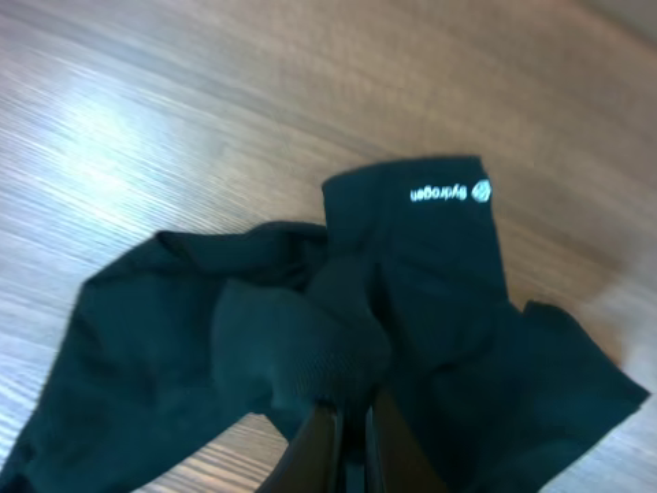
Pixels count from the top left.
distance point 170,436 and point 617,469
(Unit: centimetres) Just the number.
40
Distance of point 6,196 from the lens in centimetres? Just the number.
35
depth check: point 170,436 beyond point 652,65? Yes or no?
No
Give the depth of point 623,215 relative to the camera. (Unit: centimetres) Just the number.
41
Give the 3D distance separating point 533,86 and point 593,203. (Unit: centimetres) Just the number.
13
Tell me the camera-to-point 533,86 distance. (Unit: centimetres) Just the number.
41
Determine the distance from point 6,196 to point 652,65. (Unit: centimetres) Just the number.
60
